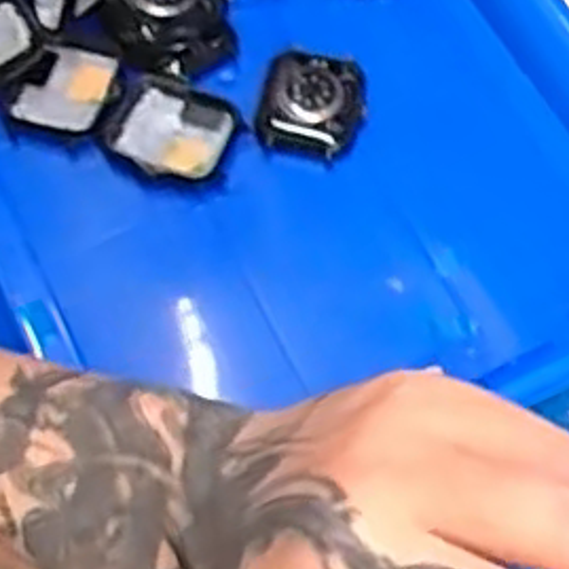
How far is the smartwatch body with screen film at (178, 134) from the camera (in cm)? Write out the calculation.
Opposite edges: (114, 108), (224, 156)
Real span ≈ 4.4 cm
Apparent span = sqrt((224 - 114)^2 + (156 - 108)^2) = 120 px
Focal length ≈ 1190 px
Distance = focal length * real span / apparent span = 1190 * 4.4 / 120 = 43.6 cm
